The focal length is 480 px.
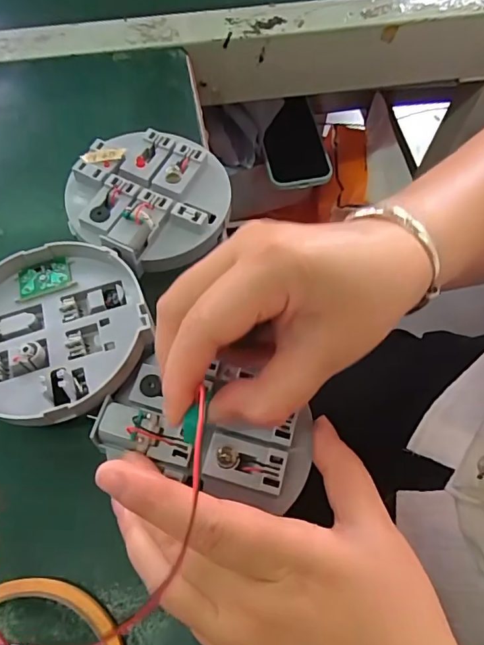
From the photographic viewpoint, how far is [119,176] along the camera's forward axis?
0.305m

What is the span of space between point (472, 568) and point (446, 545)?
1.8 cm

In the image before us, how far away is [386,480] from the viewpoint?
35.2cm

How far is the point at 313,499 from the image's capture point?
0.232 meters

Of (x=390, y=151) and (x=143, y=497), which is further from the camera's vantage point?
(x=390, y=151)

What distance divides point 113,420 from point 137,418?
13 millimetres

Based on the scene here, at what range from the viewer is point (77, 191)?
0.999 ft

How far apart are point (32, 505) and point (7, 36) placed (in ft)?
1.212

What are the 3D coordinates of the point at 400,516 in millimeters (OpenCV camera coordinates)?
(108, 135, 335)

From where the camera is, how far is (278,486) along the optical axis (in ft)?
0.732

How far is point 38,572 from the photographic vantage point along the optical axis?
215 mm

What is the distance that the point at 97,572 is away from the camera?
0.224 m

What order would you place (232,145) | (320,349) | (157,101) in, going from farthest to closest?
1. (232,145)
2. (157,101)
3. (320,349)

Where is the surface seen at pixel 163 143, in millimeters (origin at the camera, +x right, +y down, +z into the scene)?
(-53, -116, 321)

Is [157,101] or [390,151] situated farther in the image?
[390,151]

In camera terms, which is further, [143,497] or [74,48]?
[74,48]

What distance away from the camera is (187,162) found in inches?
12.49

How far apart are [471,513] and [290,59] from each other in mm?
380

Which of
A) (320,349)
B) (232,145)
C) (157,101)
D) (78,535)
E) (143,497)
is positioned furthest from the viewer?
(232,145)

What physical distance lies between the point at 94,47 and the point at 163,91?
0.230 feet

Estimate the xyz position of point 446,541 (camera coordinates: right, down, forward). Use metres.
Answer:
(0.129, 0.141, 0.310)

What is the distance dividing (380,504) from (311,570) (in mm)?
59

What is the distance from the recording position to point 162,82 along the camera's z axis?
1.271ft
